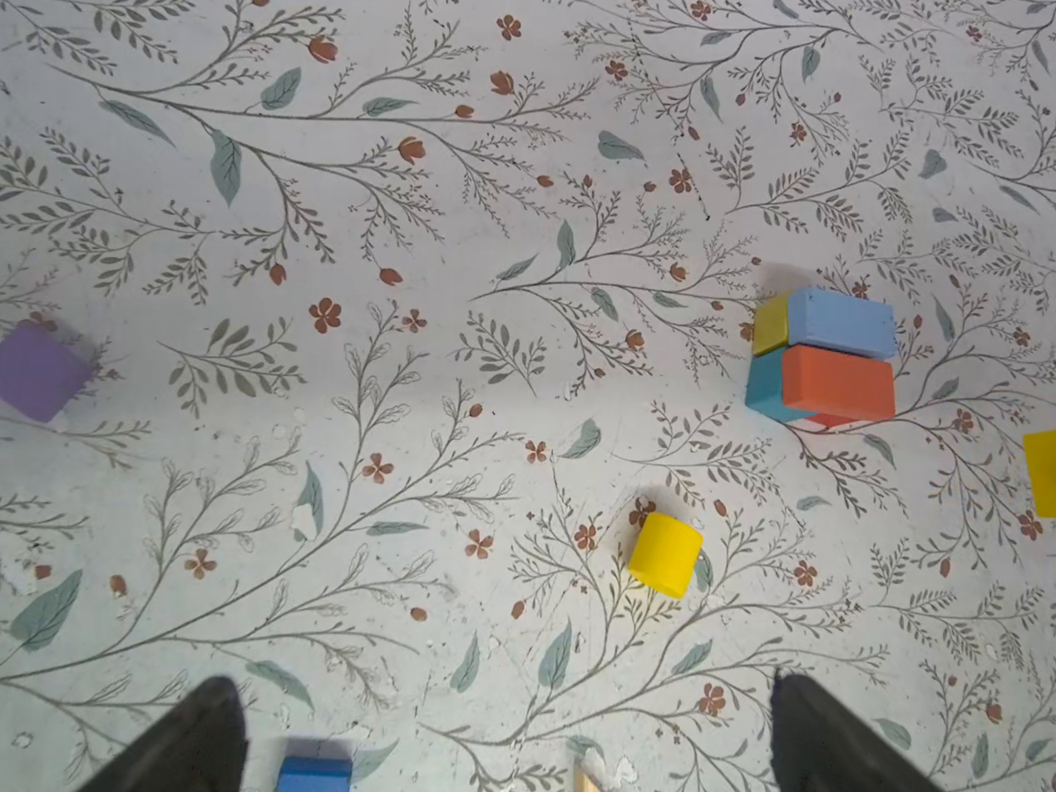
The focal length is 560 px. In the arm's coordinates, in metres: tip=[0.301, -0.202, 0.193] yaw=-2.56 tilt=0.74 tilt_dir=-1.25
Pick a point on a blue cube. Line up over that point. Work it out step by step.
Blue cube: pixel (313, 780)
Going straight down, the gripper lands at: (420, 598)
Offset right in the image ≈ -0.043 m
Offset up in the image ≈ -0.066 m
Image right, in the arm's axes = (cos(yaw), sin(yaw)) = (cos(-2.56), sin(-2.56)) = (-0.836, -0.549)
Image up, in the arm's axes = (-sin(yaw), cos(yaw)) = (0.549, -0.836)
Move = offset right × image right + offset up × image up = -0.043 × (-0.836, -0.549) + (-0.066) × (0.549, -0.836) = (0.000, 0.079) m
Goal = tip + move = (0.301, -0.202) + (0.000, 0.079) = (0.301, -0.123) m
Length of the move = √(0.000² + 0.079²) = 0.079 m
Already lined up (within 0.02 m)? 0.079 ≥ 0.02, so no
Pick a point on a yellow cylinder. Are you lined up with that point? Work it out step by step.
Yellow cylinder: pixel (668, 542)
Going straight down, the gripper lands at: (420, 598)
Offset right in the image ≈ 0.119 m
Offset up in the image ≈ 0.025 m
Image right, in the arm's axes = (cos(yaw), sin(yaw)) = (cos(-2.56), sin(-2.56)) = (-0.836, -0.549)
Image up, in the arm's axes = (-sin(yaw), cos(yaw)) = (0.549, -0.836)
Move = offset right × image right + offset up × image up = 0.119 × (-0.836, -0.549) + 0.025 × (0.549, -0.836) = (-0.086, -0.086) m
Goal = tip + move = (0.301, -0.202) + (-0.086, -0.086) = (0.215, -0.288) m
Length of the move = √((-0.086)² + (-0.086)²) = 0.122 m
Lined up (within 0.02 m)? 0.122 ≥ 0.02, so no
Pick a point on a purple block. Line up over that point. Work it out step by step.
Purple block: pixel (31, 371)
Going straight down, the gripper lands at: (420, 598)
Offset right in the image ≈ -0.171 m
Offset up in the image ≈ 0.092 m
Image right, in the arm's axes = (cos(yaw), sin(yaw)) = (cos(-2.56), sin(-2.56)) = (-0.836, -0.549)
Image up, in the arm's axes = (-sin(yaw), cos(yaw)) = (0.549, -0.836)
Move = offset right × image right + offset up × image up = -0.171 × (-0.836, -0.549) + 0.092 × (0.549, -0.836) = (0.193, 0.017) m
Goal = tip + move = (0.301, -0.202) + (0.193, 0.017) = (0.494, -0.185) m
Length of the move = √(0.193² + 0.017²) = 0.194 m
Already lined up (within 0.02 m)? 0.194 ≥ 0.02, so no
